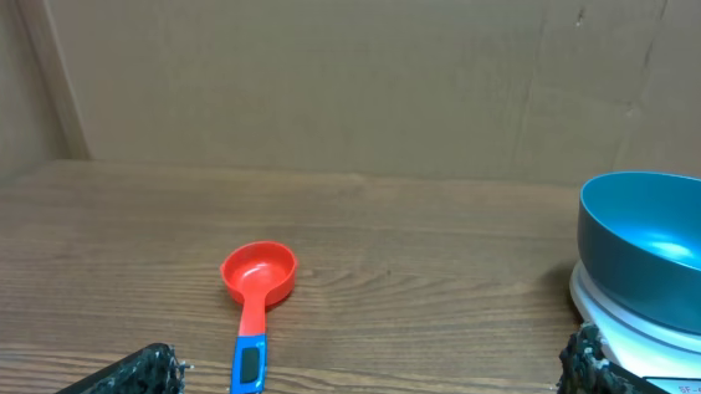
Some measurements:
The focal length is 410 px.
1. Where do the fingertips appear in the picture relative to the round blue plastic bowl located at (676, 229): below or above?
Below
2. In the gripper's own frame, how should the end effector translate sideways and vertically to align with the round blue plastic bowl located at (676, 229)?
Right by 28.3cm and down by 9.7cm
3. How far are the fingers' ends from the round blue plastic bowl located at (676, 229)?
39.9cm
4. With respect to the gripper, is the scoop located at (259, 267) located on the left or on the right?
Left
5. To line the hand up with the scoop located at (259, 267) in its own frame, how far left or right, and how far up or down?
Left by 11.0cm and down by 13.3cm
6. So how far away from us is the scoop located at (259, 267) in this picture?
38.2cm
